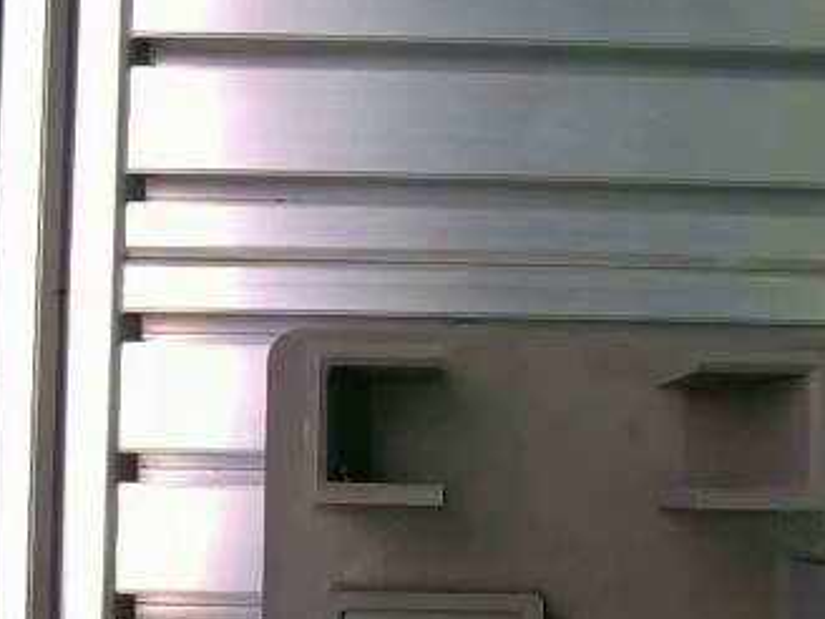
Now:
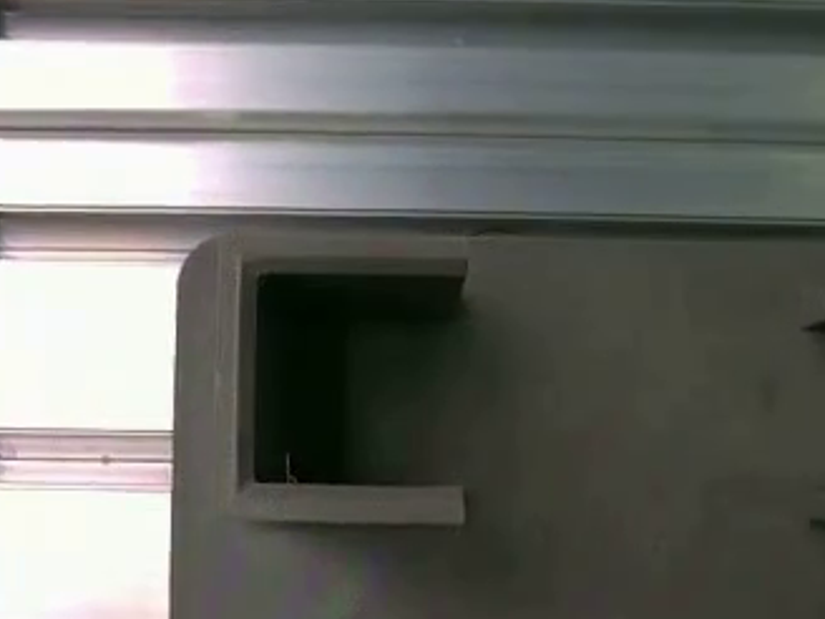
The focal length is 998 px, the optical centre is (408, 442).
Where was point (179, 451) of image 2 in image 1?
[269, 464]
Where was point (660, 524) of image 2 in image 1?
[565, 507]
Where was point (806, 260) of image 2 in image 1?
[657, 343]
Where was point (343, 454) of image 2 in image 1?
[370, 463]
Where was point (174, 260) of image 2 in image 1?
[262, 342]
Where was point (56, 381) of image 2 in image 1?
[188, 419]
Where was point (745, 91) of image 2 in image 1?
[622, 235]
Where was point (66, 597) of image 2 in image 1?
[195, 555]
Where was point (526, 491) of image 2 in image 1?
[483, 487]
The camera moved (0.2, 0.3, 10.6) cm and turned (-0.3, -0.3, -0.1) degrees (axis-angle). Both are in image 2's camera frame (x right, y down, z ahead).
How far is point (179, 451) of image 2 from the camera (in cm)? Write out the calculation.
Match in image 1: (269, 464)
Lens distortion: small
Without the rotation = (269, 464) rotated by (0.3, 0.3, 0.1) degrees = (274, 459)
Parallax in x = 274 - 179 = 95 px
Pixels from centre = 274 - 408 = -134 px
Depth = (focal length * move right - pixels from centre * move ahead) / parallax = (998 * 0.2 - (-134) * 10.6) / 95 = (199.6 - (-1420.4)) / 95 = 1620 / 95 = 17.1 cm
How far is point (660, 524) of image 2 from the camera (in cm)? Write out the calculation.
Match in image 1: (565, 507)
Lens distortion: small
Without the rotation = (565, 507) rotated by (0.3, 0.3, 0.1) degrees = (570, 502)
Parallax in x = 570 - 660 = -90 px
Pixels from centre = 570 - 408 = 162 px
Depth = (focal length * move right - pixels from centre * move ahead) / parallax = (998 * 0.2 - 162 * 10.6) / (-90) = (199.6 - 1717.2) / (-90) = -1517.6 / (-90) = 16.9 cm
